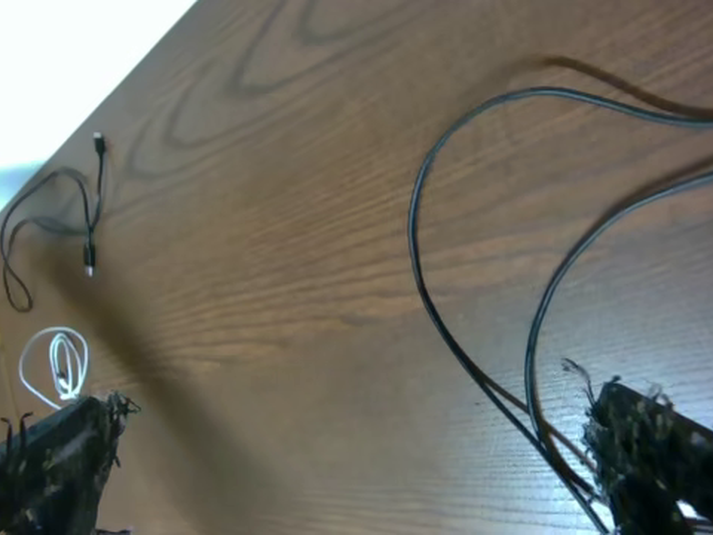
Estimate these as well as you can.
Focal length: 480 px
Find a white coil. Give the pixel, then the depth in inches. Answer in JSON.
Answer: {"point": [60, 364], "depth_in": 27.9}
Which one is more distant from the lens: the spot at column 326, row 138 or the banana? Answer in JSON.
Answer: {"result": null}
need distance the spot at column 473, row 187 to the spot at column 388, row 75
(in inches) Answer in JSON.
Answer: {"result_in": 4.3}
